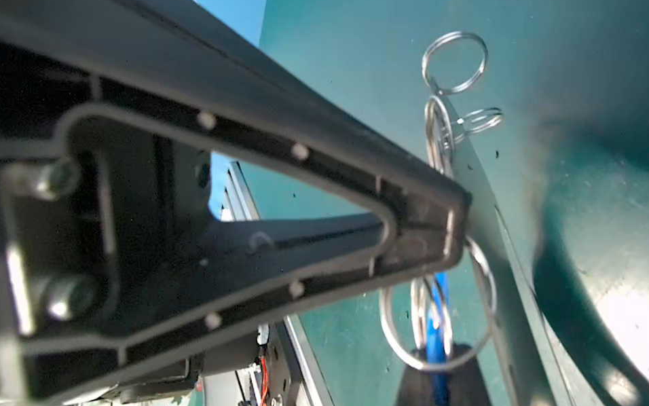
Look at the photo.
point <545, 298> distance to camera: 0.187 m.
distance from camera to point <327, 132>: 0.084 m.
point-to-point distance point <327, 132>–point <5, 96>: 0.048 m.
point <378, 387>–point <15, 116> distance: 0.285 m.
